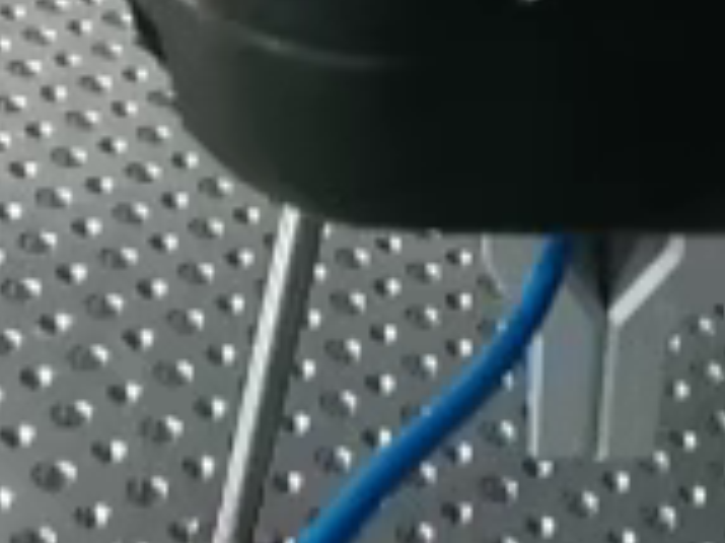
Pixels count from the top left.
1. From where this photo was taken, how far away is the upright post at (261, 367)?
Looks like 0.286 meters.
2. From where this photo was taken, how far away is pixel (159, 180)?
Looks like 0.432 meters.
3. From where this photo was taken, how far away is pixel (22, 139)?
Looks like 0.434 meters.
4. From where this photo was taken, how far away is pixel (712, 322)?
Looks like 0.432 meters.
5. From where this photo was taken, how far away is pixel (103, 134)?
Looks like 0.444 meters.
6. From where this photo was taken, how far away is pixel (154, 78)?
Looks like 0.472 meters.
